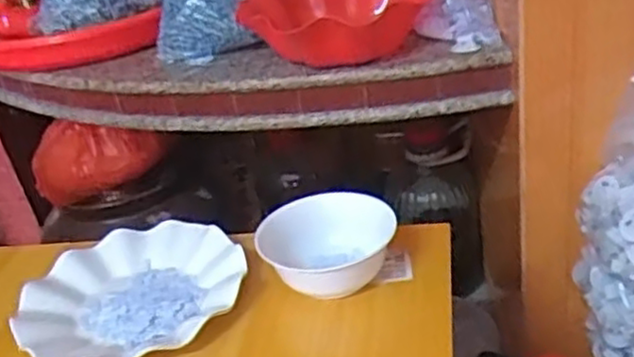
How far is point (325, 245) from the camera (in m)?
0.574
